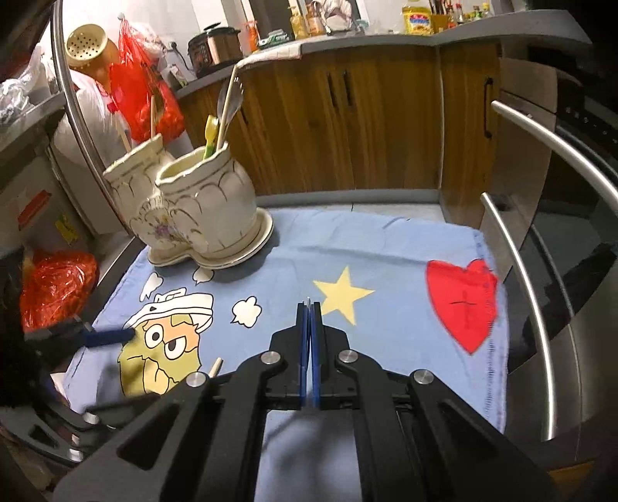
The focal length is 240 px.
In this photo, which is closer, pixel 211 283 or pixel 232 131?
pixel 211 283

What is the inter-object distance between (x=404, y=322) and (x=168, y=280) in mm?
268

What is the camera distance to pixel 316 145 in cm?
97.5

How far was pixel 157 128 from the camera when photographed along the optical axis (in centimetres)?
72.7

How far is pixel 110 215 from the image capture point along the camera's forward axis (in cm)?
66.6

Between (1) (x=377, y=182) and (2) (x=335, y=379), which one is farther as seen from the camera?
(1) (x=377, y=182)

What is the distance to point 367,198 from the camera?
3.699 ft

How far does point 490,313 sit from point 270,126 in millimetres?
1059

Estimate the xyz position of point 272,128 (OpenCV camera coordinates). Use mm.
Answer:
(-153, -559, 955)

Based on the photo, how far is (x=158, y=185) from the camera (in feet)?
0.574

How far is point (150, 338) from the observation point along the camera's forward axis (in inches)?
7.96

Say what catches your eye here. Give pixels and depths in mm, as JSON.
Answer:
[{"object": "holder", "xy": [209, 205], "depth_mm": 189}]

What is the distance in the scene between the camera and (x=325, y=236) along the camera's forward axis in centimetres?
24.5

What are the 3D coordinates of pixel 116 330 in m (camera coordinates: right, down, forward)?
(-0.167, 0.068, 0.151)

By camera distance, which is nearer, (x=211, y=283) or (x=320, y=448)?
(x=320, y=448)

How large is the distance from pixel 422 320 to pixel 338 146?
953 mm

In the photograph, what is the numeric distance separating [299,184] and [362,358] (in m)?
1.146

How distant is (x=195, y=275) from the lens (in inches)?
10.03
